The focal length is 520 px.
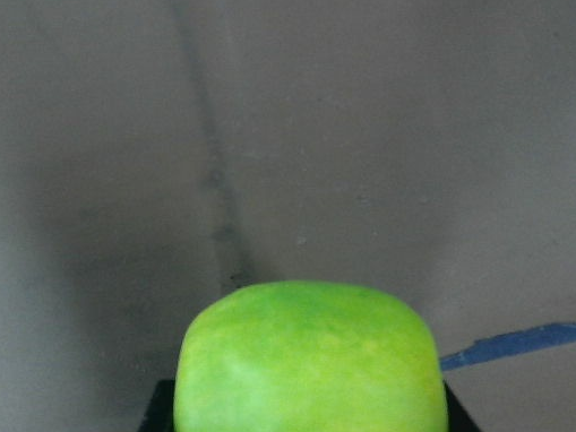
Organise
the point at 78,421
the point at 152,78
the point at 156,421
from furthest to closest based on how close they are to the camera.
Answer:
the point at 78,421
the point at 152,78
the point at 156,421

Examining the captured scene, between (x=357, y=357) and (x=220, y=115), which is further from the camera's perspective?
(x=220, y=115)

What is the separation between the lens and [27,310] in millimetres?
193

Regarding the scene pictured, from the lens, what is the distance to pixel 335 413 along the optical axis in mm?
130

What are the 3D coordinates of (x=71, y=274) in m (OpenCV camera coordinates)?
(-0.080, 0.021, 0.190)

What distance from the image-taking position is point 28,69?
6.67 inches

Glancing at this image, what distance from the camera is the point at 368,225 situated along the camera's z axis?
0.630 feet

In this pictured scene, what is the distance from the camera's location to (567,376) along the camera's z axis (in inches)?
8.45

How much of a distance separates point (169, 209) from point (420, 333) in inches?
3.71

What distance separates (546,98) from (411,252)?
7.0 centimetres

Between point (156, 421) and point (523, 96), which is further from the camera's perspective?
point (523, 96)

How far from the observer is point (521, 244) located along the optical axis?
0.20 metres

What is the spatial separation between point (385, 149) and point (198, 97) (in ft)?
0.22

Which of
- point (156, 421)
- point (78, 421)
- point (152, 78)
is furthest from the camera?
point (78, 421)

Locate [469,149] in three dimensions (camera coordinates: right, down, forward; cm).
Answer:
(6.4, -2.3, 18.7)

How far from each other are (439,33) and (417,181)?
1.99 inches

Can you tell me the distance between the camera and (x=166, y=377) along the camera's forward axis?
0.669 feet

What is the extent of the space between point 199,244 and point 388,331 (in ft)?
0.26

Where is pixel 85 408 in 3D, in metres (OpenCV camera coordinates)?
(-0.080, 0.077, 0.206)

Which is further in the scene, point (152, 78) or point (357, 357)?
point (152, 78)

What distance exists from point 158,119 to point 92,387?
0.356ft

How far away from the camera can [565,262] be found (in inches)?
7.91

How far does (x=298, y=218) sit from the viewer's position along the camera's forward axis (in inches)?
7.46
